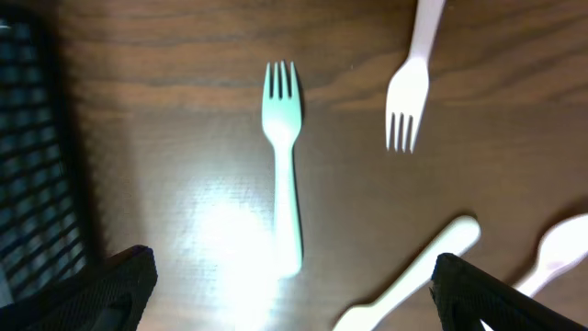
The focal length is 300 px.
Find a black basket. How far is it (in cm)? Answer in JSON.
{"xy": [50, 246], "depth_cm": 18.7}
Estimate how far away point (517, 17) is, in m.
0.185
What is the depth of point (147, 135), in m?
0.214
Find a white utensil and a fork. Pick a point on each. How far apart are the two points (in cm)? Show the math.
White utensil: pixel (457, 235), depth ≈ 22.6 cm
Fork: pixel (280, 105), depth ≈ 20.0 cm
Difference in the image plane ≈ 16.4 cm
Depth difference = 22.6 − 20.0 = 2.6 cm
Distance = √(difference in the image plane² + depth difference²) = √(16.4² + 2.6²) = 16.6 cm
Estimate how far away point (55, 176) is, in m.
0.195
